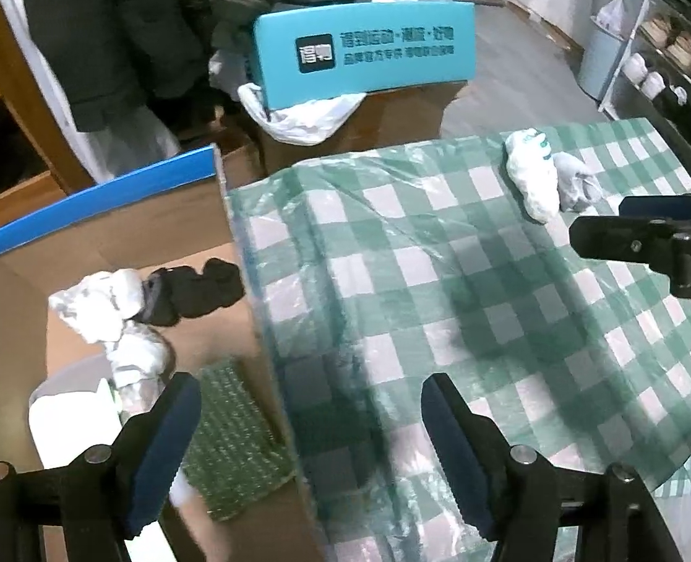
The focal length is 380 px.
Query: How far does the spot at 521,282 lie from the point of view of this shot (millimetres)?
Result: 321 millimetres.
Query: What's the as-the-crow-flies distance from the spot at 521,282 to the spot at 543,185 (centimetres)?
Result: 9.8 centimetres.
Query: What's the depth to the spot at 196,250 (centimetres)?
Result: 31.0 centimetres.
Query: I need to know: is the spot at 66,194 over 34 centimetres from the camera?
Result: Yes.
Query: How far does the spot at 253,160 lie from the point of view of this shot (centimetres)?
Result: 67.8 centimetres.
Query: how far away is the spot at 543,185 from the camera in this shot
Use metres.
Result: 0.326 metres.
